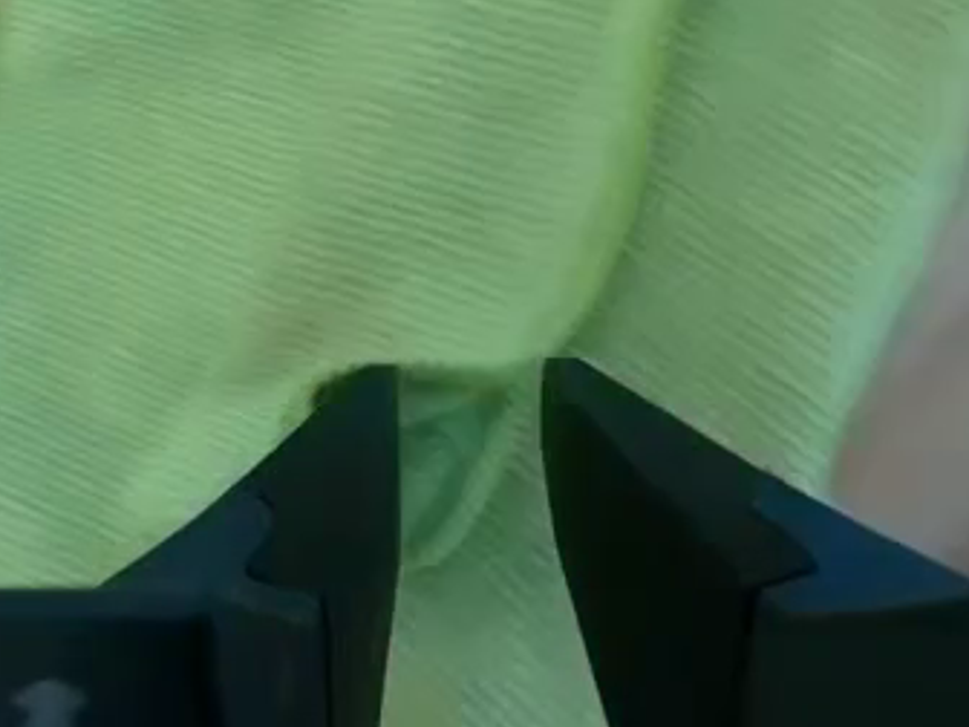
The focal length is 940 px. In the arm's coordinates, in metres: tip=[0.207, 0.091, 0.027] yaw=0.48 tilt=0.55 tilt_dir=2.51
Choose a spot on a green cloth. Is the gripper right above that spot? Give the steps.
Green cloth: at (462, 82)
Going straight down, the gripper lands at: (498, 396)
Offset right in the image: about -0.004 m
Offset up in the image: about 0.046 m
Image right, in the arm's axes = (cos(yaw), sin(yaw)) = (cos(0.48), sin(0.48)) = (0.887, 0.462)
Image up, in the arm's axes = (-sin(yaw), cos(yaw)) = (-0.462, 0.887)
Move = offset right * image right + offset up * image up = -0.004 * (0.887, 0.462) + 0.046 * (-0.462, 0.887) = (-0.025, 0.039) m
New position = tip + move = (0.207, 0.091) + (-0.025, 0.039) = (0.182, 0.130) m
Distance to move = sqrt((-0.025)^2 + 0.039^2) = 0.046 m
Lined up (within 0.02 m)? 0.046 >= 0.02, so no
